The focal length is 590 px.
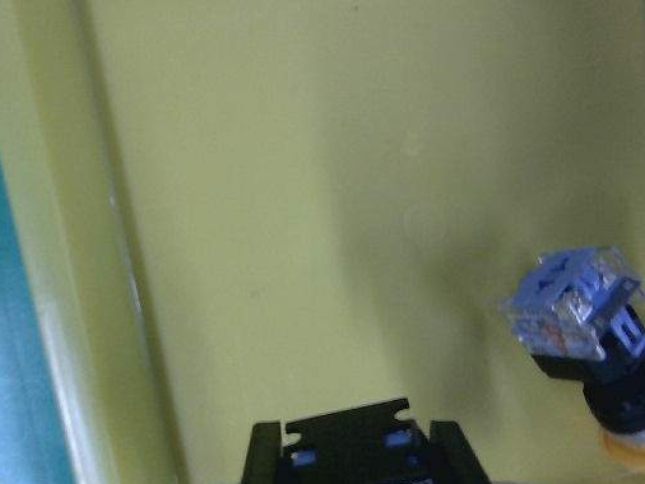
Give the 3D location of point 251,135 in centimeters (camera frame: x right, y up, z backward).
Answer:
(-2.5, 3.8, -20.9)

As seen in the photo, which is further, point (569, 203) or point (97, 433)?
point (569, 203)

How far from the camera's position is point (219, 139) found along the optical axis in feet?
0.68

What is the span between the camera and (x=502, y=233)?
8.72 inches

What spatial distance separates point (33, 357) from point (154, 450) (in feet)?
0.18

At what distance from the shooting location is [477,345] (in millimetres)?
225

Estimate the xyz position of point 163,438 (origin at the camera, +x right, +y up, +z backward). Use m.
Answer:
(-0.057, -0.071, -0.211)

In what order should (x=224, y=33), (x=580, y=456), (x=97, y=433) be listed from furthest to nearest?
(x=580, y=456)
(x=224, y=33)
(x=97, y=433)

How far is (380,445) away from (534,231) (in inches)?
4.51

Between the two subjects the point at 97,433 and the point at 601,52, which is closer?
the point at 97,433

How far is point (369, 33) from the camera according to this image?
0.688ft

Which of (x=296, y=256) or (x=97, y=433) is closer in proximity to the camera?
(x=97, y=433)

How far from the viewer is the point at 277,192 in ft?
0.69

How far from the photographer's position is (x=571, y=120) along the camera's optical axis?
0.723 ft

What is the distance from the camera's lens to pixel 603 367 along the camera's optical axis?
191 mm

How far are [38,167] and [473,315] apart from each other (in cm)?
15.7

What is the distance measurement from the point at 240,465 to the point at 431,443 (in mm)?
99

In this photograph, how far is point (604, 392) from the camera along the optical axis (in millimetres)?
197

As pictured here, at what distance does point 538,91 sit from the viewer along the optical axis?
218 millimetres

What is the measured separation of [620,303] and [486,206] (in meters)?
0.06

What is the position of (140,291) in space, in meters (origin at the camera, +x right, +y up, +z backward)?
(-0.064, -0.017, -0.208)

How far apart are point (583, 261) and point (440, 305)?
52mm

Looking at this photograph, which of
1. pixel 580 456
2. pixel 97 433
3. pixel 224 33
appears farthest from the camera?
pixel 580 456
